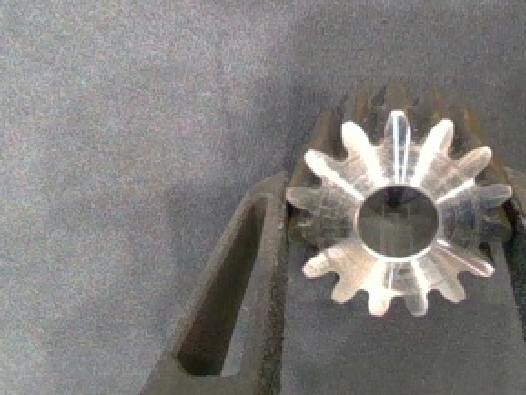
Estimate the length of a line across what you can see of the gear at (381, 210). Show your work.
True size ≈ 3.7 cm
Endpoints: (288, 188), (485, 235)
Apparent size = √((485 - 288)² + (235 - 188)²) = 203 px
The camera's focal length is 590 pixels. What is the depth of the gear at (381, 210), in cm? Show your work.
Depth = focal length × true size / apparent size = 590 × 3.7 / 203 = 10.8 cm
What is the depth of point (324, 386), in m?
0.159
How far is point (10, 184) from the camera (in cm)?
13.8
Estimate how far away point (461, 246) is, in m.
0.108
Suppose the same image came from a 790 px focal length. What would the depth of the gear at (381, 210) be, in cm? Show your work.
Depth = focal length × true size / apparent size = 790 × 3.7 / 203 = 14.4 cm
